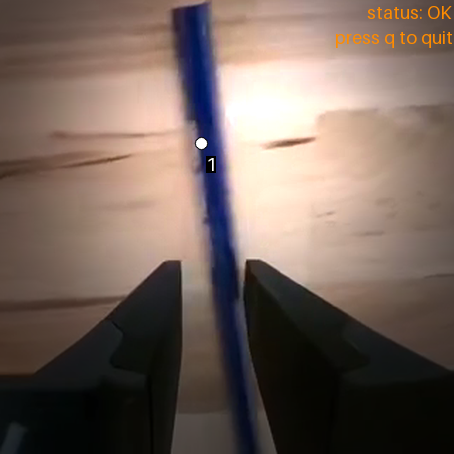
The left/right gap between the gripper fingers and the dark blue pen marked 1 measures 0.5 centimetres to the left.
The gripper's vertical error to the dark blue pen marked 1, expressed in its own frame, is 3.2 centimetres up.
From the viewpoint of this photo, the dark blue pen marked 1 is 10.0 centimetres away.
